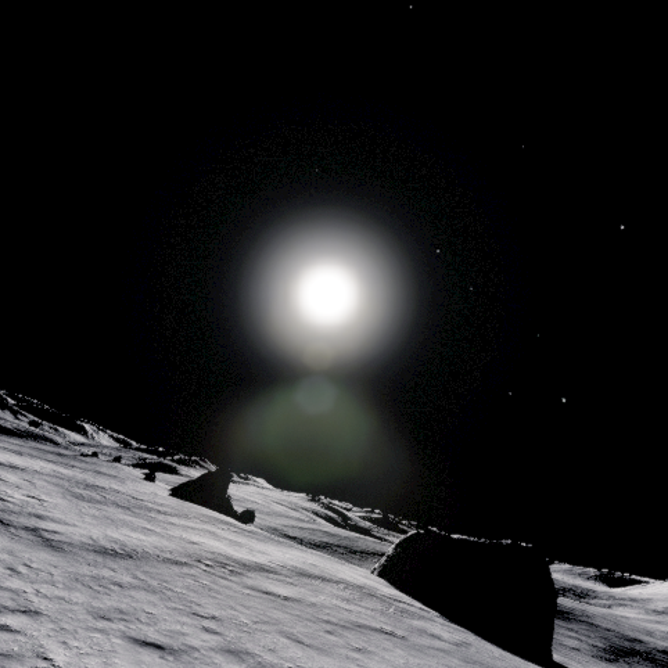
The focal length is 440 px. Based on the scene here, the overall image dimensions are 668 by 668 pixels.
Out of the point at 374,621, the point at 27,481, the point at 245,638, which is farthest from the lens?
the point at 27,481

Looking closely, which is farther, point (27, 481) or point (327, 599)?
point (27, 481)

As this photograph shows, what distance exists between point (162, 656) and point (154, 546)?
11697mm

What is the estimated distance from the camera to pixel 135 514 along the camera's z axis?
25615 mm

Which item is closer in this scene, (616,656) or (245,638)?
(245,638)

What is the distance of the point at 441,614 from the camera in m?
22.1

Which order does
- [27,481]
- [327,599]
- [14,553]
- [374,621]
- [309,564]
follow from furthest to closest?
[27,481]
[309,564]
[327,599]
[374,621]
[14,553]

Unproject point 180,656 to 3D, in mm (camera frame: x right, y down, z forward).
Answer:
(-2830, 5997, 7472)

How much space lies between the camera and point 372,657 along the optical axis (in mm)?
10504

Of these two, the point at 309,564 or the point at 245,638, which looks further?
the point at 309,564

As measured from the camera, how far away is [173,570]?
14.3 metres

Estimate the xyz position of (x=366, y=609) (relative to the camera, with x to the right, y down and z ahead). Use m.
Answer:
(1.24, 11.02, 16.49)

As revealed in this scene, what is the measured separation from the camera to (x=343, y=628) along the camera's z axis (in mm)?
12550

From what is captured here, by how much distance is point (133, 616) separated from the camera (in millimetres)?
8915

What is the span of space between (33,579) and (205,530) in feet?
62.2

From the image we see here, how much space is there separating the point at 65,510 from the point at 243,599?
13237mm

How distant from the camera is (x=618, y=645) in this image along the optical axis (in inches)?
2350

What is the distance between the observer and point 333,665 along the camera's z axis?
911 cm

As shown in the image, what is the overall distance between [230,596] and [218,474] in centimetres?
6040

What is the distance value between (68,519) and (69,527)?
6.90 feet

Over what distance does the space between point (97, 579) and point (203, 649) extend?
4.62 m

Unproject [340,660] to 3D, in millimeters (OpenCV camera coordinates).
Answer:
(122, 7700, 9606)

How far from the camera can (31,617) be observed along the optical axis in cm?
744
